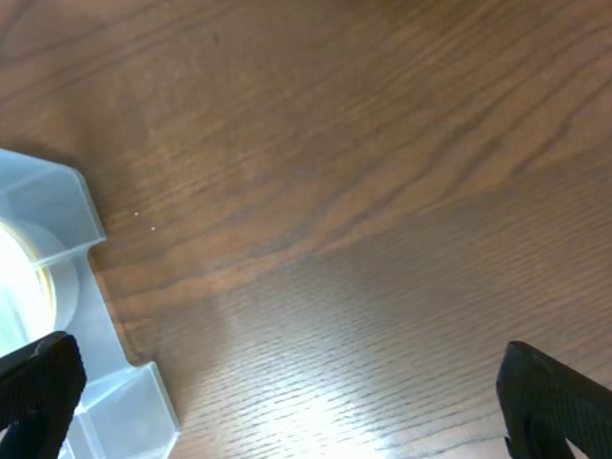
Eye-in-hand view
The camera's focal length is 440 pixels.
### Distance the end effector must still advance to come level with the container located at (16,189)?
Approximately 0.203 m

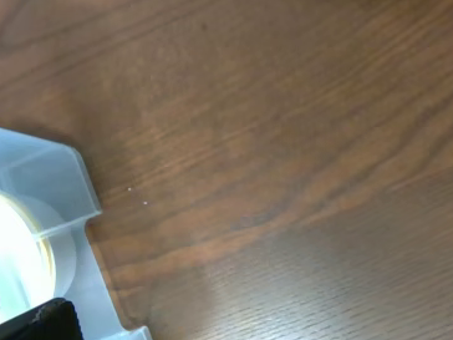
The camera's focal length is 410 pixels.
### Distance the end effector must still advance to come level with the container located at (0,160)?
Approximately 0.182 m

